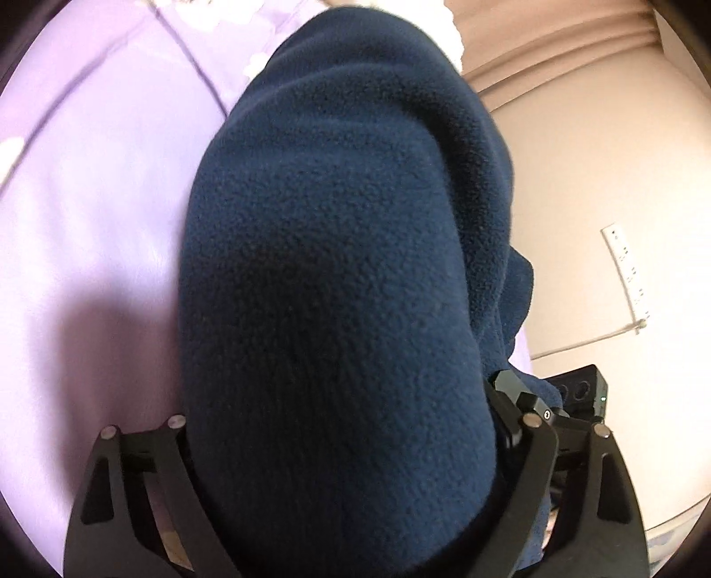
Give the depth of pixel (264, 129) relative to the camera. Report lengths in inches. 3
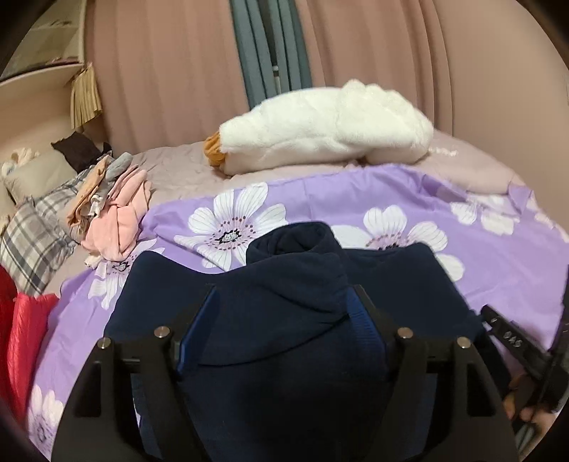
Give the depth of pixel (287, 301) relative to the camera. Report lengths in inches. 9
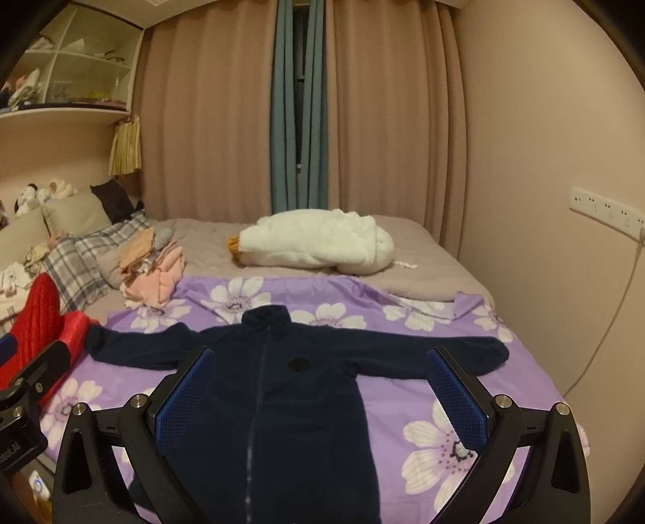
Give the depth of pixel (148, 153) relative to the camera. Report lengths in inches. 49
